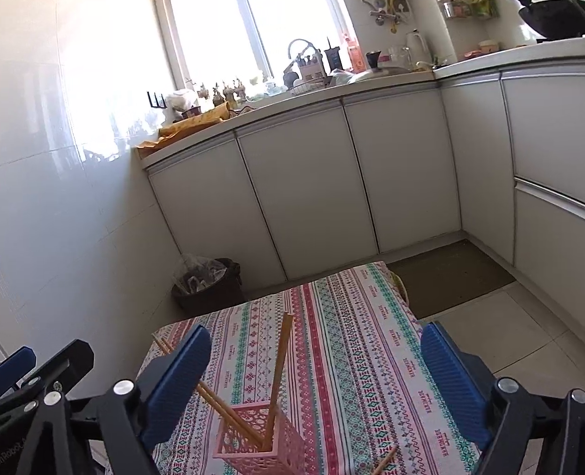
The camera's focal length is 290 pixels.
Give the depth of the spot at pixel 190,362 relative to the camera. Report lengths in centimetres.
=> I'd estimate 9.1 centimetres.
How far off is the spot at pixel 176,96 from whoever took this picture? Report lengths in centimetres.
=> Estimated at 138.9 centimetres.
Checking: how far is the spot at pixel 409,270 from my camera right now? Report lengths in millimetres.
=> Close to 1112 millimetres.
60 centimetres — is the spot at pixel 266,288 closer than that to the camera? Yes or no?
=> no
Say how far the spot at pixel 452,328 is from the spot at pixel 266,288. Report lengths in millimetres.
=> They're about 767 millimetres apart.
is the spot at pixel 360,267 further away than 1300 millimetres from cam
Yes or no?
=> no
